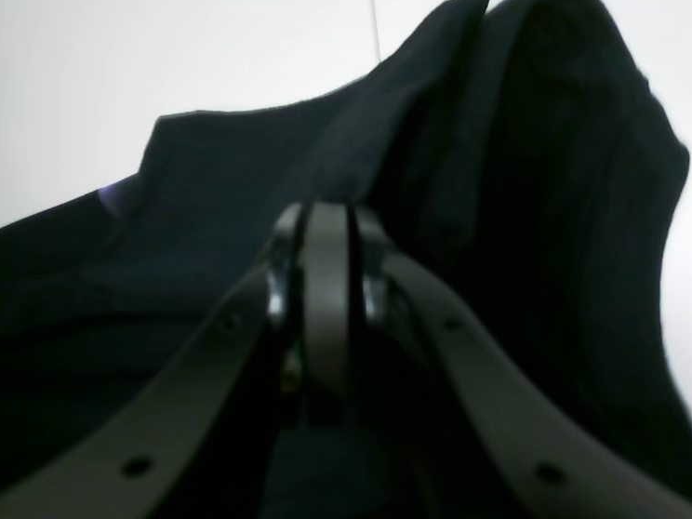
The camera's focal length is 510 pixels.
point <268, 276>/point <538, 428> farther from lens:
Point <268, 276>.
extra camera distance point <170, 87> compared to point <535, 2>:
3.7 in.
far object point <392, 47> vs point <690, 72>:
Point <392, 47>.
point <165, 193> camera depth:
9.7 in.
